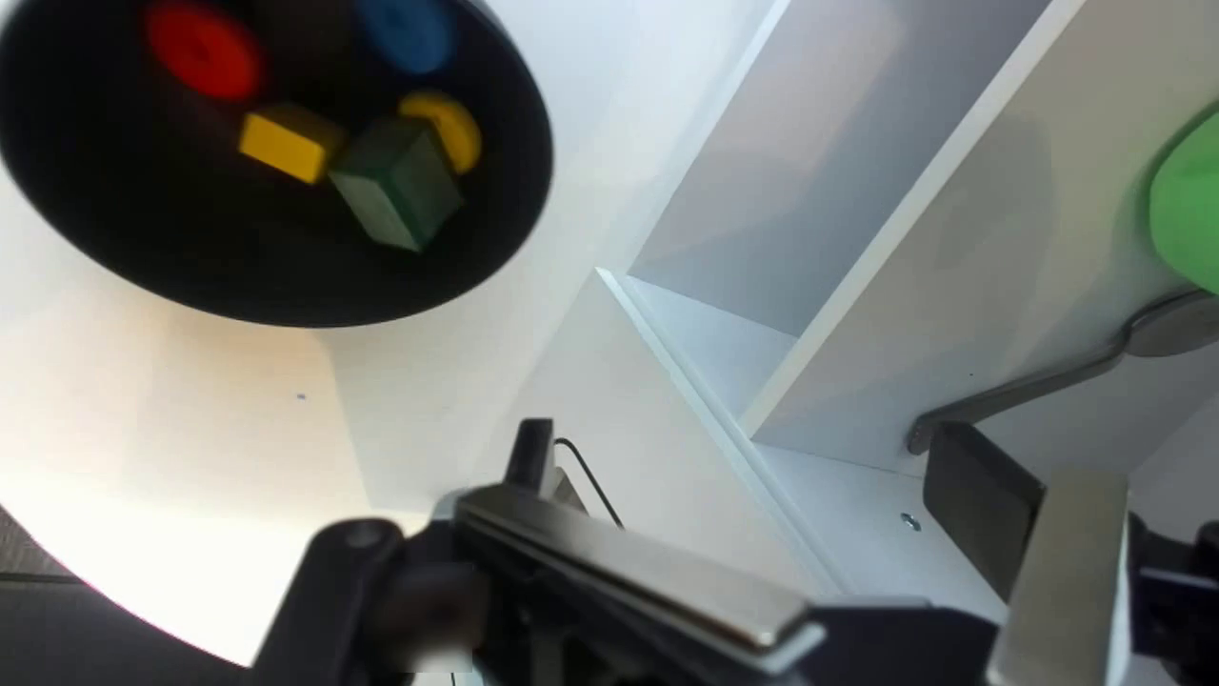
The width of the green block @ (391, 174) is 4.4 cm.
